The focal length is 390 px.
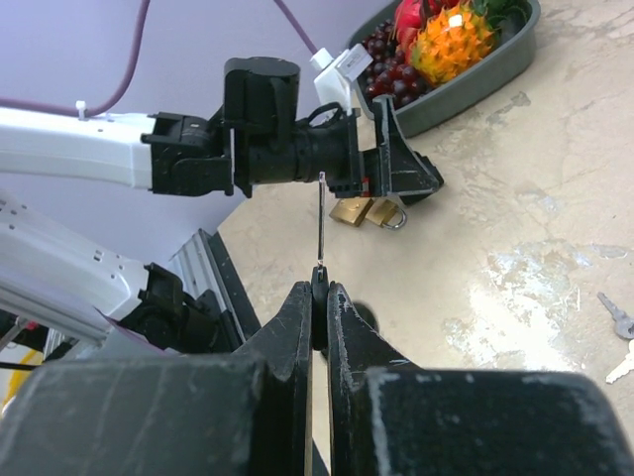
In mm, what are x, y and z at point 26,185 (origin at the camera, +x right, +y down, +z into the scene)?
(-503, -98, 648)

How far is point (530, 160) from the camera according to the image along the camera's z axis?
0.434m

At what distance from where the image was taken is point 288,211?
666 millimetres

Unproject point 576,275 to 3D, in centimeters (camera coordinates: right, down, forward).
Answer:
(22.2, 2.8, 34.1)

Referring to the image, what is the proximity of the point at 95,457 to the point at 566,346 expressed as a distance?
1.199 feet

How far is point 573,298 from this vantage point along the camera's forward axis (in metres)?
0.332

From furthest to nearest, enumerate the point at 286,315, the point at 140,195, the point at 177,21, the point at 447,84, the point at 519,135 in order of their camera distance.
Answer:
the point at 140,195
the point at 177,21
the point at 447,84
the point at 519,135
the point at 286,315

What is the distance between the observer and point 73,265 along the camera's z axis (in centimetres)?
43.1

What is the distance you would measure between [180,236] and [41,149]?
1.574 ft

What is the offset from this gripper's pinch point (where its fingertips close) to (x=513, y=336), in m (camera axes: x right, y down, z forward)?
(0.170, 0.065, 0.195)

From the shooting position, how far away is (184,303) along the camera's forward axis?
0.541m

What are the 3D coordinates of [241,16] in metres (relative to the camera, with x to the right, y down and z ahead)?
(-0.143, -0.390, 0.662)

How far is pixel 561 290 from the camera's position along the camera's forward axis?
1.121 ft

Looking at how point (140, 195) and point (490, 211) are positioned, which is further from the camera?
point (140, 195)

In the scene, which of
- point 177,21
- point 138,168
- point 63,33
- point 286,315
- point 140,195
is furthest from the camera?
point 140,195

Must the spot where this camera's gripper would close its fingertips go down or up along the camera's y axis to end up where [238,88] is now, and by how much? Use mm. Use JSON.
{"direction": "up", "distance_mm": 152}

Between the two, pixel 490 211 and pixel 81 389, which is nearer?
pixel 81 389

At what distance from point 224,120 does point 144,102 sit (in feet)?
1.313

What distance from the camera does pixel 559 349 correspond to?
318 millimetres

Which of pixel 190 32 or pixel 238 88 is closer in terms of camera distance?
pixel 238 88

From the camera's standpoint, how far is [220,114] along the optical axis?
395 millimetres

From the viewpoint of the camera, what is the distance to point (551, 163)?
1.367 feet

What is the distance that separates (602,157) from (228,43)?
592mm

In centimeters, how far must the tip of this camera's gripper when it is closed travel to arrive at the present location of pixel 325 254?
40.4

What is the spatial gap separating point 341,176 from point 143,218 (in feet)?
1.640

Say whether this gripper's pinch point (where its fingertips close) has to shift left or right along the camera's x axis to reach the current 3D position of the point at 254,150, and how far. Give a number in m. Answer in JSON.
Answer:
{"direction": "left", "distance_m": 0.067}

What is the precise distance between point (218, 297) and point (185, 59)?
0.407 metres
